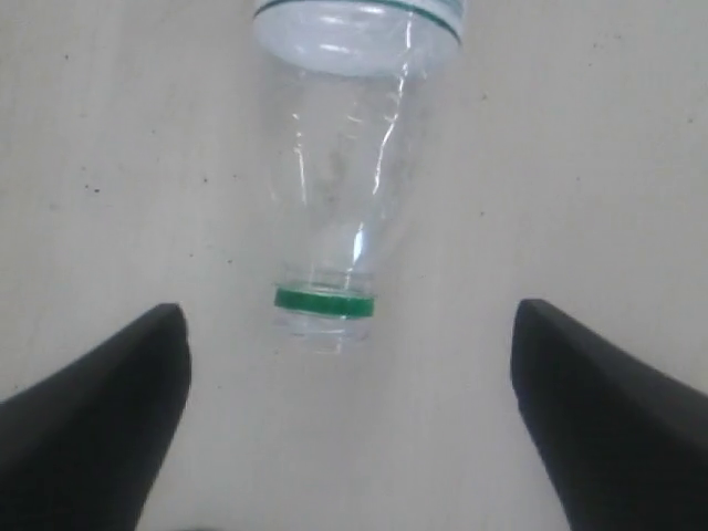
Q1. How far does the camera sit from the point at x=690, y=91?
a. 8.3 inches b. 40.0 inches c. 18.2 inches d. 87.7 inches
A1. a

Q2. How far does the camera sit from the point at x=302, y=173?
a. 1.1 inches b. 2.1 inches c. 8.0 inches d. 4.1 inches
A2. c

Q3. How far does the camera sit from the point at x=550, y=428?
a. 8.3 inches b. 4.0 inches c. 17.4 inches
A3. b

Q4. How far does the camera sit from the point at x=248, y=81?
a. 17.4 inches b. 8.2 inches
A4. b

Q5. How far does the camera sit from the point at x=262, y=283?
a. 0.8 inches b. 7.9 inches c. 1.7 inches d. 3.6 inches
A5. b

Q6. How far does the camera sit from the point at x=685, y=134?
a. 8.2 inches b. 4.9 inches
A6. a

